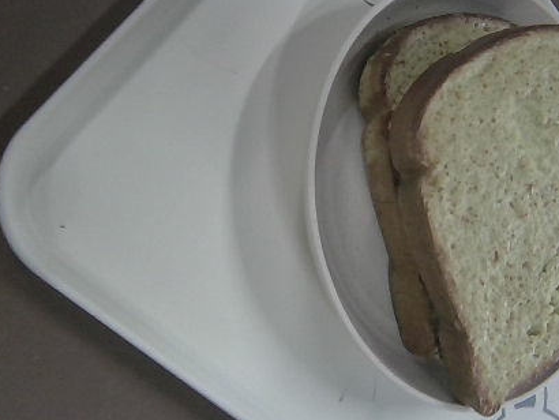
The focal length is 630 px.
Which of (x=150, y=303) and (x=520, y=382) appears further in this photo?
(x=520, y=382)

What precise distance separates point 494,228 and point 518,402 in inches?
5.17

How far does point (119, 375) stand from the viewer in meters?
0.235

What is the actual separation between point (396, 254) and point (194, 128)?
0.339ft

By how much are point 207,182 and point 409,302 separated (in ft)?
0.339

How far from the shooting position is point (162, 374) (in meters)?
0.243

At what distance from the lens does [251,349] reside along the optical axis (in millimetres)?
259

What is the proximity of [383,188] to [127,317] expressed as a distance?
4.58 inches

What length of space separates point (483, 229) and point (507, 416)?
133 mm

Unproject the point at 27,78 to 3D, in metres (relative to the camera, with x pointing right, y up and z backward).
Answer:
(-0.086, 0.045, -0.218)

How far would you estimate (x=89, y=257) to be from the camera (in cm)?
22.8

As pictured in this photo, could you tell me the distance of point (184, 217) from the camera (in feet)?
0.805

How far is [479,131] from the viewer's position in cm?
24.4

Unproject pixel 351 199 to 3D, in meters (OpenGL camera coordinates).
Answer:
(0.032, 0.005, -0.283)

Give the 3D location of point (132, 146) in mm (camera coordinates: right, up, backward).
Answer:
(-54, 24, -235)

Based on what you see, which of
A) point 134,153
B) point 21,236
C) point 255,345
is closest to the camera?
point 21,236

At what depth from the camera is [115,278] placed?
0.762 ft

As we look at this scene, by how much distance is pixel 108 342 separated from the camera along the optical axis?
0.763ft

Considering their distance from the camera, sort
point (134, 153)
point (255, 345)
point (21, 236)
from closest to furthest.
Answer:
point (21, 236), point (134, 153), point (255, 345)

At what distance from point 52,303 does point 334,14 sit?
6.59 inches

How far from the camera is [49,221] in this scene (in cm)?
22.1

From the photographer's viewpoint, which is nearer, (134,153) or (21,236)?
(21,236)
